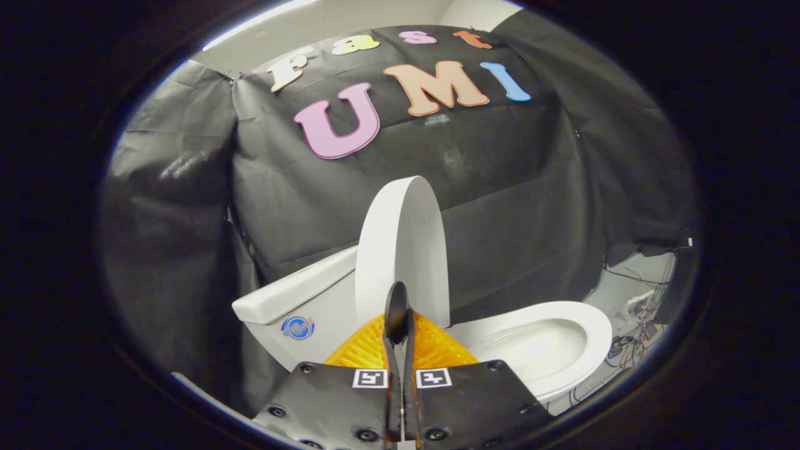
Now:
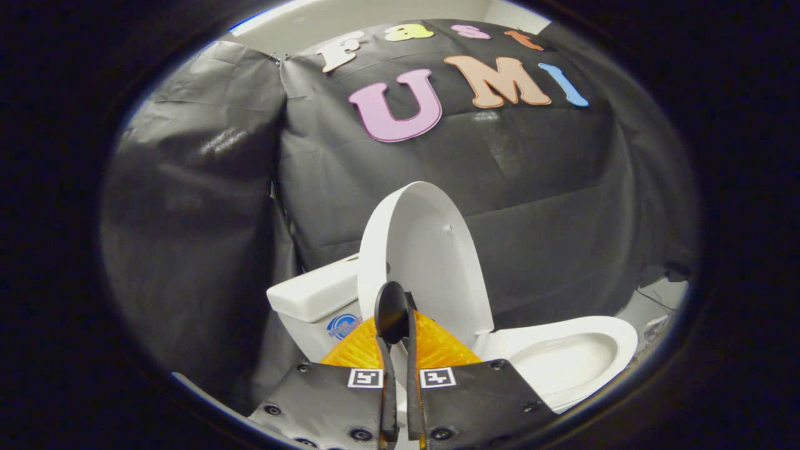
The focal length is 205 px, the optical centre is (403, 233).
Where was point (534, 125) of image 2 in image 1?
[472, 126]
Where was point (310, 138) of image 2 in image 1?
[260, 160]
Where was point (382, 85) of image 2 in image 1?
[325, 102]
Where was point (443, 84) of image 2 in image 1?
[382, 95]
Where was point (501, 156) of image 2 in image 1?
[438, 161]
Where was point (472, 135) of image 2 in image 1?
[412, 143]
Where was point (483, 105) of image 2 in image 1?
[418, 113]
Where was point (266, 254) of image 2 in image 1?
[231, 274]
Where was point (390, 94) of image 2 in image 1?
[332, 111]
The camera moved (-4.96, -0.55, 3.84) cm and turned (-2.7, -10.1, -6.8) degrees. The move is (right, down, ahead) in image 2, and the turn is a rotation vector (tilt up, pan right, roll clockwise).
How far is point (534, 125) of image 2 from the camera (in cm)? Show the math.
In image 1: (472, 126)
Lens distortion: too large to triangulate
Depth ≈ 49.7 cm
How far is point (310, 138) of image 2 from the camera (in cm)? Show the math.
In image 1: (260, 160)
Lens distortion: too large to triangulate
Depth ≈ 62.7 cm
